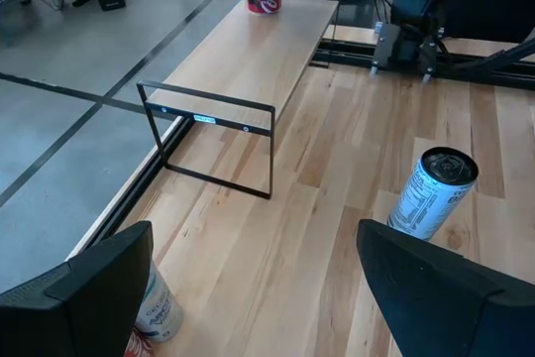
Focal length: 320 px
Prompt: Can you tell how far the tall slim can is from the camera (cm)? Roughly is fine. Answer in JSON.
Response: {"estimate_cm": 34}

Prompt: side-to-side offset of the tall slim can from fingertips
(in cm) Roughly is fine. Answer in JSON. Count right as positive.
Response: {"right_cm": 21}

